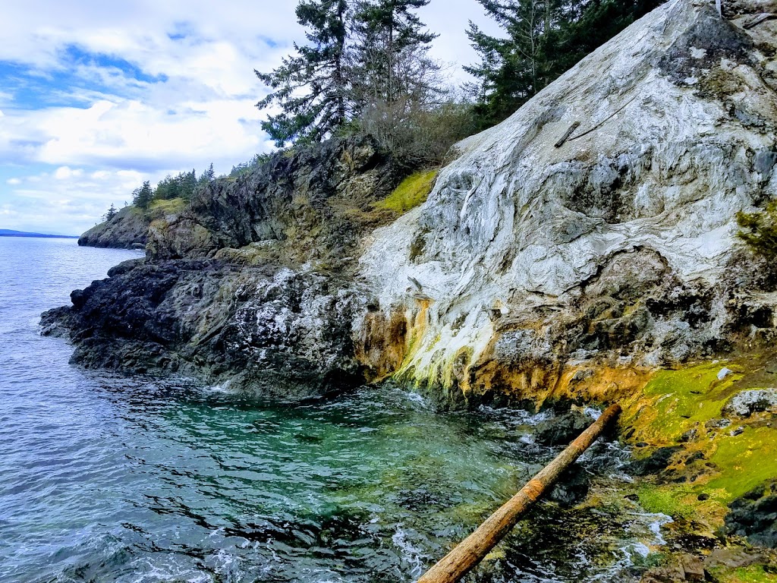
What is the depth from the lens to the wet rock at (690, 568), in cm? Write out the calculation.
Edges: (691, 554), (691, 582)
True size across the line of sight ≈ 32.4 cm
Apparent size = 582 - 554 = 28 px
Focal length ≈ 470 px
Depth = focal length * true size / apparent size = 470 * 32.4 / 28 = 543.9 cm
